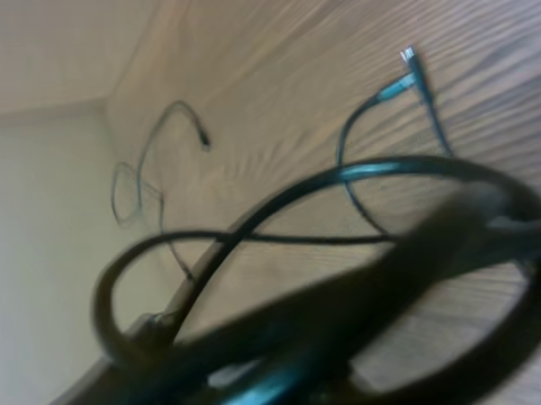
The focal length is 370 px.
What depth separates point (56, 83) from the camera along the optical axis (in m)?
0.664

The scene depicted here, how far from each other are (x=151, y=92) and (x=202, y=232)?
266mm

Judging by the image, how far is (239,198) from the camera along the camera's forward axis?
0.522 metres

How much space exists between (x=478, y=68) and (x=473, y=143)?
0.050 meters

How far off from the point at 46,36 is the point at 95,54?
4.37 inches

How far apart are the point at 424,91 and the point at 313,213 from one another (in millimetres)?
176

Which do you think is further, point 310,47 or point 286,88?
point 286,88

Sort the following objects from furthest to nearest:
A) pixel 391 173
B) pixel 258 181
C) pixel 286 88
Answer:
pixel 258 181 → pixel 286 88 → pixel 391 173

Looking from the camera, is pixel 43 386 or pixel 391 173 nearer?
pixel 391 173

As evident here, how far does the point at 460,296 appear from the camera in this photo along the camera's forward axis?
1.024 ft

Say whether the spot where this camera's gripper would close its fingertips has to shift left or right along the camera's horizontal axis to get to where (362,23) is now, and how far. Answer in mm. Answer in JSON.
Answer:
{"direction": "right", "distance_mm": 82}

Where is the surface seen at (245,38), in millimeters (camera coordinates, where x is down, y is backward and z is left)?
(-182, -403, 29)

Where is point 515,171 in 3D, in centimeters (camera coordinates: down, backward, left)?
(-2.0, -25.3, -15.8)

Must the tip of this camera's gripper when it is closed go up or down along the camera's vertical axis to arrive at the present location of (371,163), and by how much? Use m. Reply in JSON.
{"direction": "up", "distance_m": 0.069}

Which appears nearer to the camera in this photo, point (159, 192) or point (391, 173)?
point (391, 173)

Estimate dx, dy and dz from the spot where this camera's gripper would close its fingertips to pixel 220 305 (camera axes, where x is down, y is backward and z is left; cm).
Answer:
(16.5, -60.8, 8.8)

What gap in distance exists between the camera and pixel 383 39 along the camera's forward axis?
0.946ft

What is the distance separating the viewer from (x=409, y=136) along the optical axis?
0.299 metres

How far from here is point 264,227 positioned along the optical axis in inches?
19.61

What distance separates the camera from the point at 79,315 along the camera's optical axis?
2.680 feet

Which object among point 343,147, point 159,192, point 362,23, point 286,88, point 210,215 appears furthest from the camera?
point 159,192

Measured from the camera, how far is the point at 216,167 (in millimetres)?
542

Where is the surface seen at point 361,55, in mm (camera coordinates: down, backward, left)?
(-120, -306, -73)

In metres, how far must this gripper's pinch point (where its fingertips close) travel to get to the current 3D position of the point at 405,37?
0.261

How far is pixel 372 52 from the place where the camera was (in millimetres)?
298

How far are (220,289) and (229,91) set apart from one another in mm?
378

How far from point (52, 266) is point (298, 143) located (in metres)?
0.699
